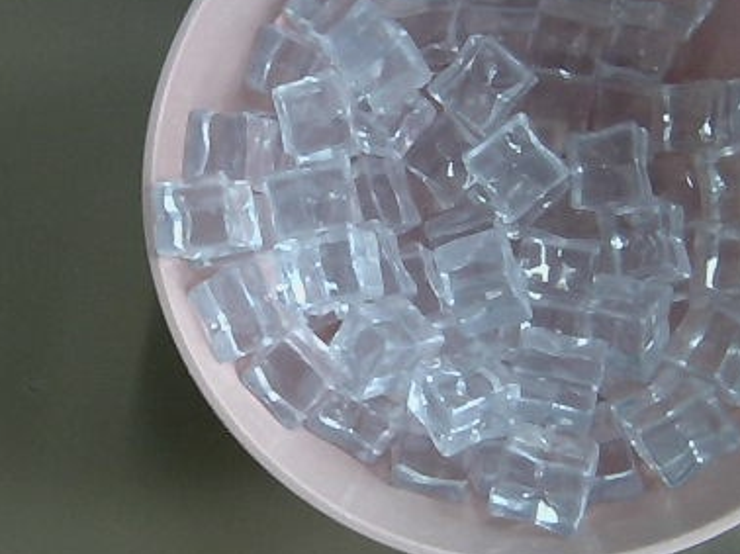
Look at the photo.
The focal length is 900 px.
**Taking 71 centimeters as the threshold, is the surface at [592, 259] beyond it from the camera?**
No

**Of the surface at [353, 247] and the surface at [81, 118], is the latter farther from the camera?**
Yes

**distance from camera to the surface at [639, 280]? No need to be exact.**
Somewhere near 28 centimeters.

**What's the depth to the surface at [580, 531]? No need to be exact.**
Close to 25 centimeters.

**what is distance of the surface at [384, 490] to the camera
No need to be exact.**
26 centimeters from the camera.

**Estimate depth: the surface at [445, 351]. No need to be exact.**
About 27 centimeters.

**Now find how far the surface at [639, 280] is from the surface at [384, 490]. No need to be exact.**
It's about 10 centimeters.

